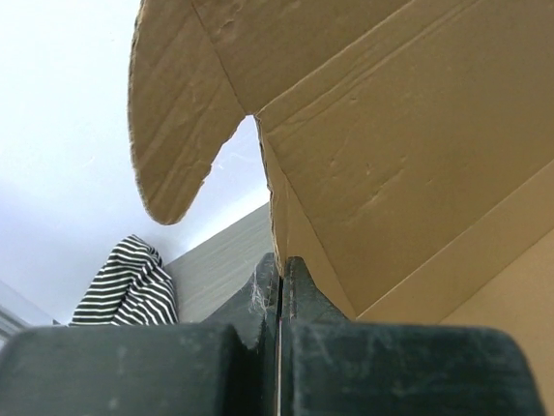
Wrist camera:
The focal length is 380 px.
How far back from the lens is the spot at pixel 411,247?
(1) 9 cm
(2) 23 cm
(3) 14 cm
(2) 23 cm
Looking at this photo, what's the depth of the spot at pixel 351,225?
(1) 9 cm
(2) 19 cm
(2) 19 cm
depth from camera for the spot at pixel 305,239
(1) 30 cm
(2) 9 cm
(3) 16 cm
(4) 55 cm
(3) 16 cm
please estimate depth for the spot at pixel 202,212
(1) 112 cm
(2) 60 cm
(2) 60 cm
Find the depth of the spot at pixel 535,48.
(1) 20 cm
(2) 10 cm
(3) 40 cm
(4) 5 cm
(1) 20 cm
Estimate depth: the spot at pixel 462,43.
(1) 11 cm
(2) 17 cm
(2) 17 cm
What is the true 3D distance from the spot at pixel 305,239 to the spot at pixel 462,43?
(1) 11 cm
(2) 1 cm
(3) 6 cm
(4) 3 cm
(1) 11 cm
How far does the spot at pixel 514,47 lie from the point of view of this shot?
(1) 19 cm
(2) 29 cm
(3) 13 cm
(1) 19 cm
